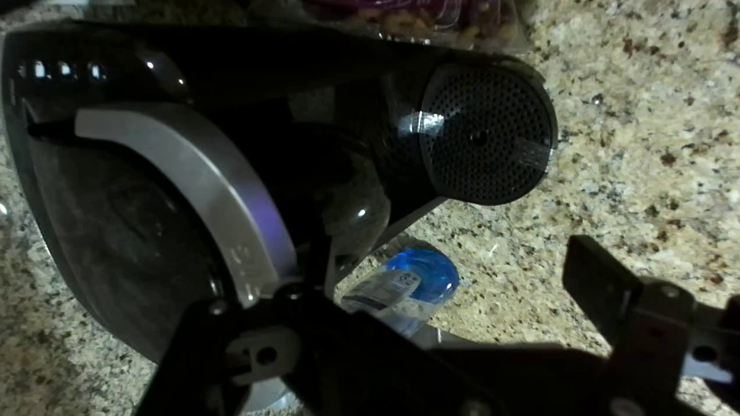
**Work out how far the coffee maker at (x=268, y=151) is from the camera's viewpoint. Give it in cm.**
19.9 cm

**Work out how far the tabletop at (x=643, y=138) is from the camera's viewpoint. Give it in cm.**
32.4 cm

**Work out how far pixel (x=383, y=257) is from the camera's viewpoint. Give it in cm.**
54.4 cm

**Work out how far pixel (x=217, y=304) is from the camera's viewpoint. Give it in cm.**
10.6 cm

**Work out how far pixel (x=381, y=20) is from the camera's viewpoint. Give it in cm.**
31.5 cm

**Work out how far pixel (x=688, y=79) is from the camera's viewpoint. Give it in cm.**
29.4 cm

